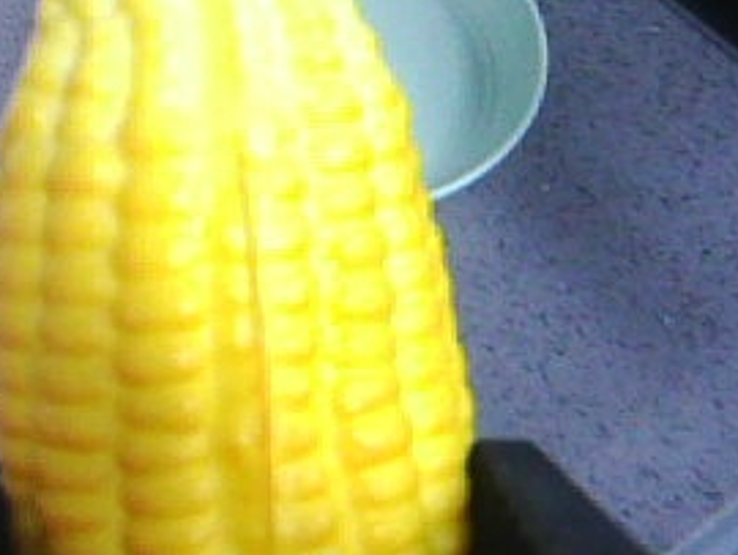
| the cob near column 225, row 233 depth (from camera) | 10cm |
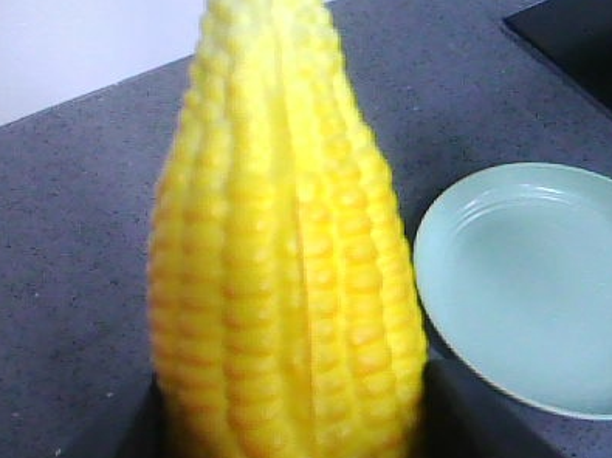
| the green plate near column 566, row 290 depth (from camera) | 51cm |
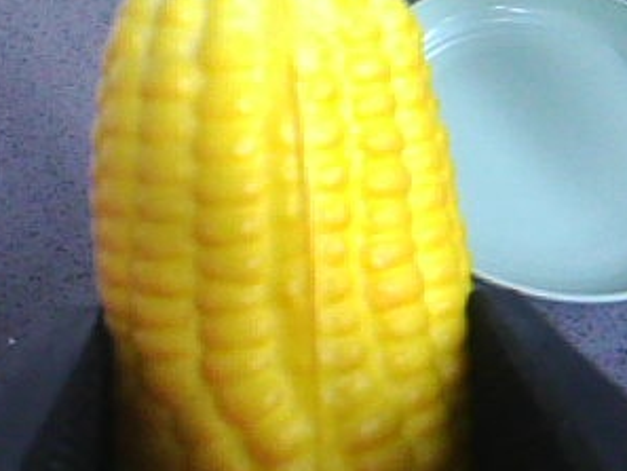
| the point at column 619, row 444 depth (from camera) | 9cm |
